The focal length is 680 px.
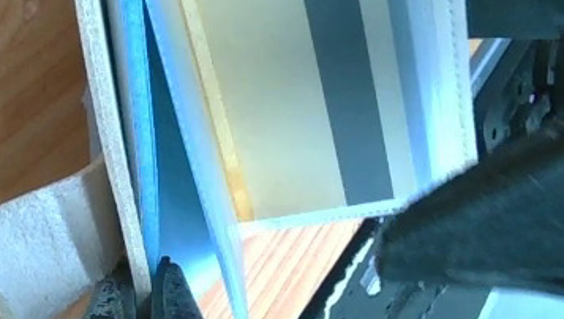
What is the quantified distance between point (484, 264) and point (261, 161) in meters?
0.050

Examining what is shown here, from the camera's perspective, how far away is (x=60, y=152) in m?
0.157

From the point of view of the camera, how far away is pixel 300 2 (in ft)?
0.435

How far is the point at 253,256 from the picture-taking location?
0.729 feet

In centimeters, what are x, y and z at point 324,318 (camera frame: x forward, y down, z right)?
(26.6, 6.1, 1.5)

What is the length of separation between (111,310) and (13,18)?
7.4cm

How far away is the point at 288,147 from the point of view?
149 millimetres

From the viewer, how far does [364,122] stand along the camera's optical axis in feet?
0.481

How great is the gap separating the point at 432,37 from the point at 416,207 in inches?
1.40

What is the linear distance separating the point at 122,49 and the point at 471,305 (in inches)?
12.17

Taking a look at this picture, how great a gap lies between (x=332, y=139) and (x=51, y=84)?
2.56 inches

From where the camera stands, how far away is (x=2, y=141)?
0.143 meters

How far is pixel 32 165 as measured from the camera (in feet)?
0.494

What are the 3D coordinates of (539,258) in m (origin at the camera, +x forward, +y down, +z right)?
(0.125, 0.017, 0.043)

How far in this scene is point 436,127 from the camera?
0.151 m

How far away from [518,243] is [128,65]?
0.071 metres

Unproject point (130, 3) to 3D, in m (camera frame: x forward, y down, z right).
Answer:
(0.112, -0.026, -0.025)

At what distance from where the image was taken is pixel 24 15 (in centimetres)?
14.6
